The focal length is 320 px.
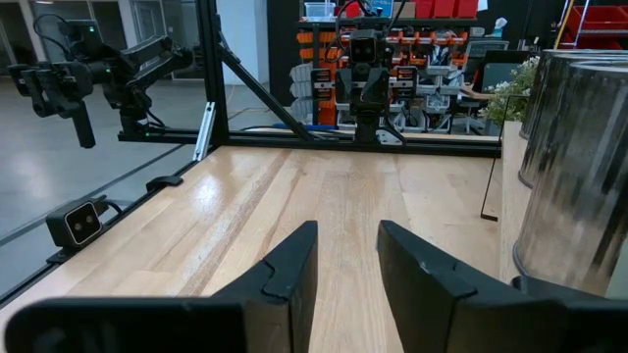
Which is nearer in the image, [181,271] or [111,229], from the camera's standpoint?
[181,271]

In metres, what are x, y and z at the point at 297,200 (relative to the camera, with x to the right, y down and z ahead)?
(-0.027, 0.037, 0.531)

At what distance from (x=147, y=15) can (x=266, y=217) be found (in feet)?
16.796

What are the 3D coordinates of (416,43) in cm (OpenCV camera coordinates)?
(68.6, -90.4, 212.3)

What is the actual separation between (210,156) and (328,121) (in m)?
2.087

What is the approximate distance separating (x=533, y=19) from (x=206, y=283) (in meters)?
4.435

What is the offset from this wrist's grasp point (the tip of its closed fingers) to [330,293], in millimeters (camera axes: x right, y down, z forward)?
(6, 104, 229)

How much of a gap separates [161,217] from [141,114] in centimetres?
44.1

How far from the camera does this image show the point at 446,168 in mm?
661

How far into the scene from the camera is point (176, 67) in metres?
0.821

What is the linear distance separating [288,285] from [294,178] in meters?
0.552

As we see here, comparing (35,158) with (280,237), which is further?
(35,158)

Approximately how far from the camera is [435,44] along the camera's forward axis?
2094 millimetres

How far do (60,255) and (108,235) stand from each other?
0.056 m

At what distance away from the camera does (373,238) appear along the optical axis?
428 mm

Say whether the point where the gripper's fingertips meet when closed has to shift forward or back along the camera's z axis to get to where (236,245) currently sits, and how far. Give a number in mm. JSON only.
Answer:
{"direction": "forward", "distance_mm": 306}

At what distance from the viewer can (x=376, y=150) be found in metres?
0.753

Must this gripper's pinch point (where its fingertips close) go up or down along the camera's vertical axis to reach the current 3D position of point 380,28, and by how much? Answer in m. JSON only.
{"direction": "up", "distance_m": 0.302}

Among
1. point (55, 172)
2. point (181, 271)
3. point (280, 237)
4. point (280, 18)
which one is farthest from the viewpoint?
point (280, 18)

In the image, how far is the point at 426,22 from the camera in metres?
2.062

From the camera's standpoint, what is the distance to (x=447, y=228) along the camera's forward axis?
450 mm

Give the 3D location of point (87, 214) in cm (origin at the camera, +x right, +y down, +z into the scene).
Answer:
(-29.2, 4.6, 40.6)

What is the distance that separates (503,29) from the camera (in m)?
3.546

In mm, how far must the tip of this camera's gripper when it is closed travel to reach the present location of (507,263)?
114

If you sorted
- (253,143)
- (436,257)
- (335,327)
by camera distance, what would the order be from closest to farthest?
(436,257) < (335,327) < (253,143)

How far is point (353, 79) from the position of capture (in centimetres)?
55.3

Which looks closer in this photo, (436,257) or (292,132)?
(436,257)
